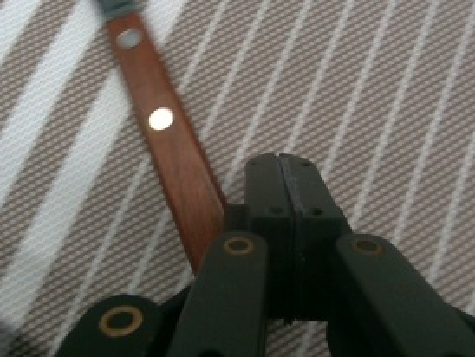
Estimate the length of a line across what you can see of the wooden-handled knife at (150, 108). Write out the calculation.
True span ≈ 1.3 cm
Opposite edges: (135, 114), (177, 98)
Span in pixels = √((177 − 135)² + (114 − 98)²) = 45 px
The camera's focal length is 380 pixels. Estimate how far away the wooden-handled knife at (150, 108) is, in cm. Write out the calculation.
Distance from the camera = focal length × true span / span in pixels = 380 × 1.3 / 45 = 11.0 cm
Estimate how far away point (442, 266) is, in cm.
10.9
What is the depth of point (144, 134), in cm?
10.9
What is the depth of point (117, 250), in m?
0.111
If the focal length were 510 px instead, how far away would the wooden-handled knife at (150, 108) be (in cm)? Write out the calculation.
Distance from the camera = focal length × true span / span in pixels = 510 × 1.3 / 45 = 14.7 cm
